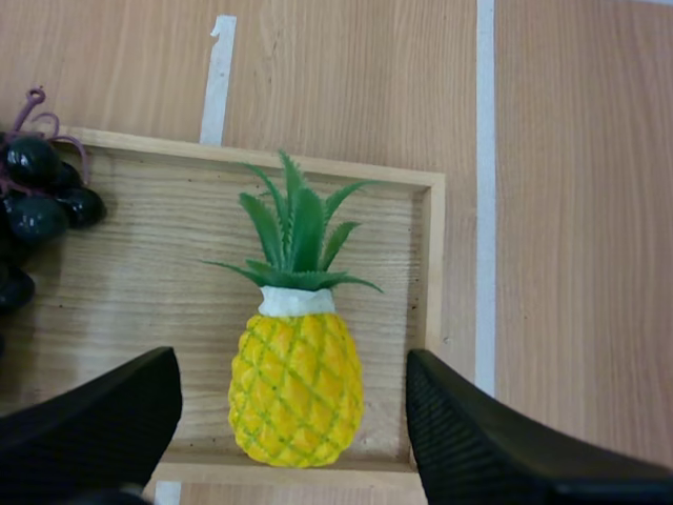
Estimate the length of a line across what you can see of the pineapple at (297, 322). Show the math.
True size ≈ 12.8 cm
Edge pixels: (284, 152), (308, 466)
Size in the image = √((308 − 284)² + (466 − 152)²) = 315 px
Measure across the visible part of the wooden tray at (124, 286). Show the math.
True size ≈ 15.9 cm
Edge pixels: (203, 481), (244, 150)
Size in the image = √((244 − 203)² + (481 − 150)²) = 334 px
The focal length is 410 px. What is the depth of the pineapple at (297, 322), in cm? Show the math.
Depth = focal length × true size ÷ size in the image = 410 × 12.8 ÷ 315 = 16.7 cm
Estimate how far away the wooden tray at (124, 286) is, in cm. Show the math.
Depth = focal length × true size ÷ size in the image = 410 × 15.9 ÷ 334 = 19.5 cm
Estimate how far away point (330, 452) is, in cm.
15.8
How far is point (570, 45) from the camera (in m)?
0.27
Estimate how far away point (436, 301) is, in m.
0.21
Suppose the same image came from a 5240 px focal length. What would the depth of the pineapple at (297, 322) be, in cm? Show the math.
Depth = focal length × true size ÷ size in the image = 5240 × 12.8 ÷ 315 = 212.9 cm
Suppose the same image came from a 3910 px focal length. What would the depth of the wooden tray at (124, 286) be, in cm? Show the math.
Depth = focal length × true size ÷ size in the image = 3910 × 15.9 ÷ 334 = 186.1 cm
